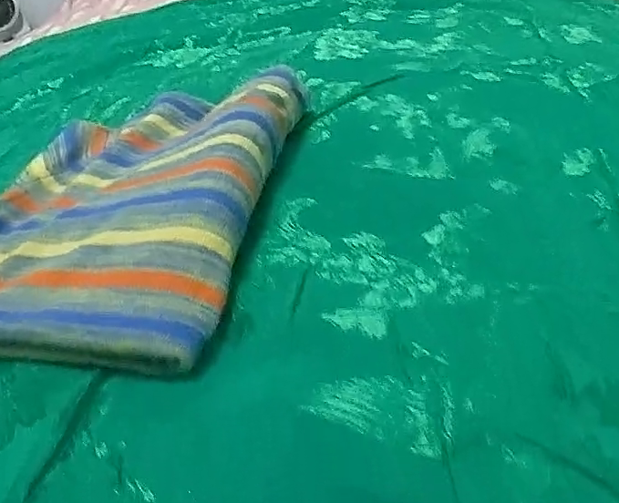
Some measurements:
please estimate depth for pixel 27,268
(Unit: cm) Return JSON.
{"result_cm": 28.4}
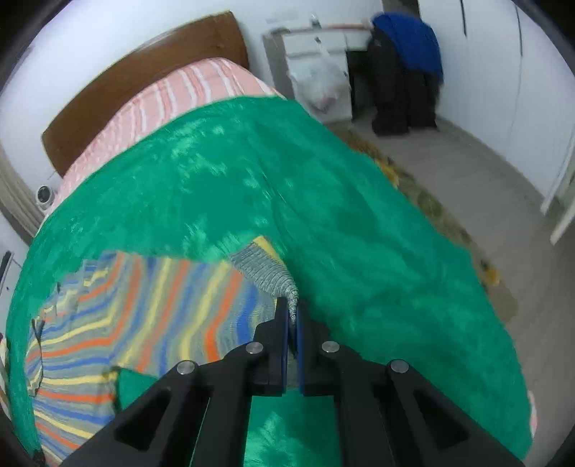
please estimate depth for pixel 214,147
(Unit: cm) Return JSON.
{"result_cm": 39.5}
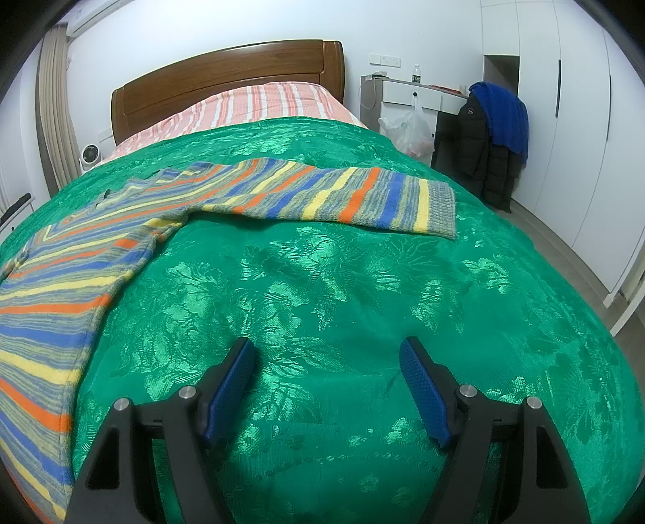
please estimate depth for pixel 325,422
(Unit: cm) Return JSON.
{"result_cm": 8.8}
